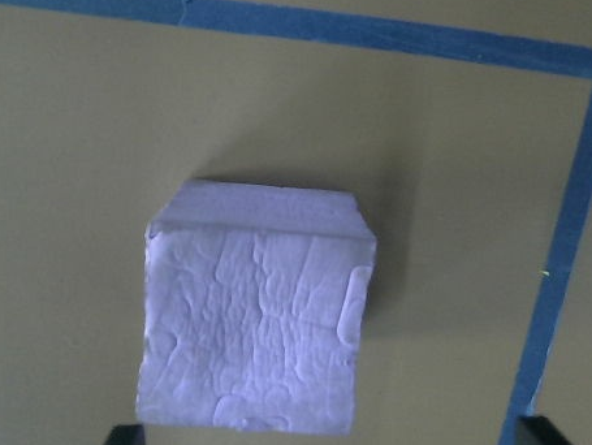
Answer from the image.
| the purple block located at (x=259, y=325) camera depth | 0.157 m |
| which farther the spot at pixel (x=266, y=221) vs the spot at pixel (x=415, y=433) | the spot at pixel (x=415, y=433) |
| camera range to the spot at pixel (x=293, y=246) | 0.152 m |
